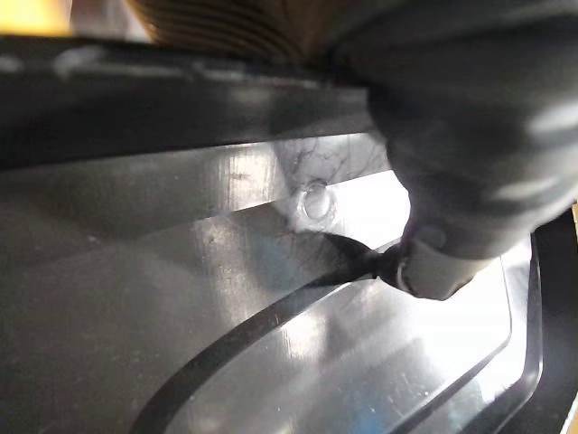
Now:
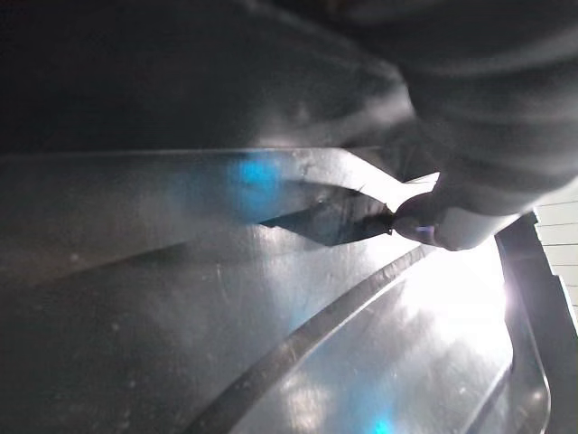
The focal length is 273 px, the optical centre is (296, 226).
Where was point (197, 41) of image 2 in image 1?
on the gripper
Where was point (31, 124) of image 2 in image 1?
on the gripper
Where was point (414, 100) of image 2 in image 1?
on the gripper
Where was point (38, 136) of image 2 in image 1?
on the gripper
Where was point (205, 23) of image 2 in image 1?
on the gripper
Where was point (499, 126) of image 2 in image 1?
on the gripper
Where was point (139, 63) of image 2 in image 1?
on the gripper
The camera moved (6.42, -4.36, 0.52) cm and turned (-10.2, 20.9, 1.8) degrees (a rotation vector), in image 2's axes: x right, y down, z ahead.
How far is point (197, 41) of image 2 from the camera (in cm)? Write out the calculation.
Same point in image 1: it moves with the camera, so can't triangulate
Depth ≈ 4.2 cm
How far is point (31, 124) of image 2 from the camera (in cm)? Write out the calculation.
Same point in image 1: it moves with the camera, so can't triangulate
Depth ≈ 4.6 cm
